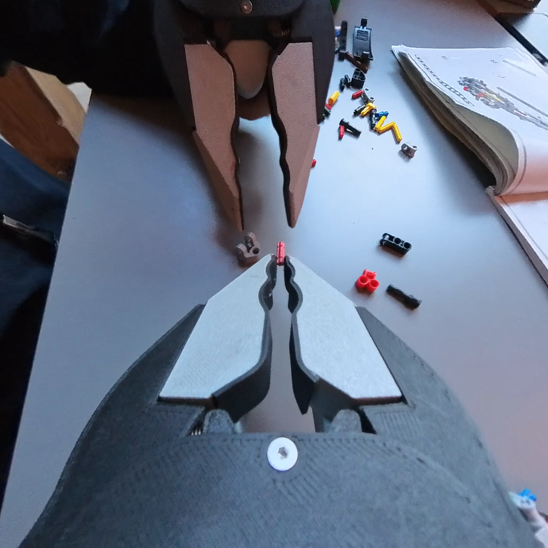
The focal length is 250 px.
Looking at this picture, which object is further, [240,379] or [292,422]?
[292,422]

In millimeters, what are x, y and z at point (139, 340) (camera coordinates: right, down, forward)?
(-84, 42, 159)

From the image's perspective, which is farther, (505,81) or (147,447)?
(505,81)

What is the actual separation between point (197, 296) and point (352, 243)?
0.413 ft

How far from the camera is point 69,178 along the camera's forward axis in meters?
0.939

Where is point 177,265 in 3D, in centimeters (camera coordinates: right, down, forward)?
(-7.0, -0.6, 18.4)

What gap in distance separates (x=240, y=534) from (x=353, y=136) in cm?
30.1

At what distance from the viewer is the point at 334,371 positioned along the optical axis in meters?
0.070

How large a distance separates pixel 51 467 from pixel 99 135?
10.03 inches

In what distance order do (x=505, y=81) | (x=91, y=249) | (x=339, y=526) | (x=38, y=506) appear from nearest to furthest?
(x=339, y=526)
(x=38, y=506)
(x=91, y=249)
(x=505, y=81)

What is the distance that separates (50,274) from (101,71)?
0.634 ft

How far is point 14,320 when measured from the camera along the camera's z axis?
6.95 inches

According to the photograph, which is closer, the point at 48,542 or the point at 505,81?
the point at 48,542

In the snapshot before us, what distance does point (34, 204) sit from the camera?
0.210 metres

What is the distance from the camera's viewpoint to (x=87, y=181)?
214 millimetres

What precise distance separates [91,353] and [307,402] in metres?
0.145

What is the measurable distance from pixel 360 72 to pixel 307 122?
22.2 centimetres

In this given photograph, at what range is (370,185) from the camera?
0.757 ft

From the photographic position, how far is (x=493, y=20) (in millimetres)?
407

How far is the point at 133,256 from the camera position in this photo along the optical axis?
0.608 ft

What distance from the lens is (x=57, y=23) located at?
0.217 metres

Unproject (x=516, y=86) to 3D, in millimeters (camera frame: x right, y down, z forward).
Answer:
(302, -233, 310)

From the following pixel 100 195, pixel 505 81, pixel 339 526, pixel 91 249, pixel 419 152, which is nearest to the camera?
pixel 339 526
